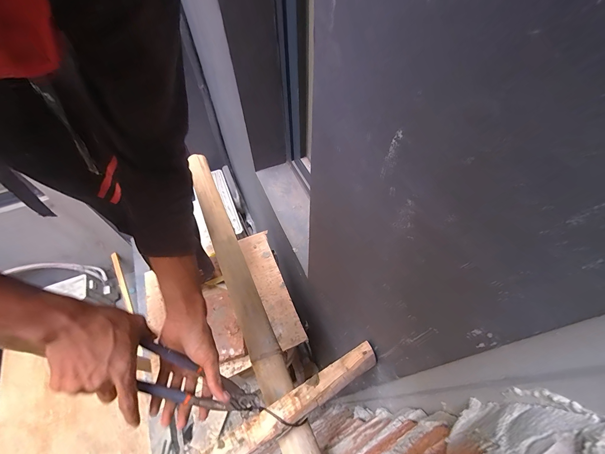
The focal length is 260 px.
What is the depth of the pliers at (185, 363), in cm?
35.2
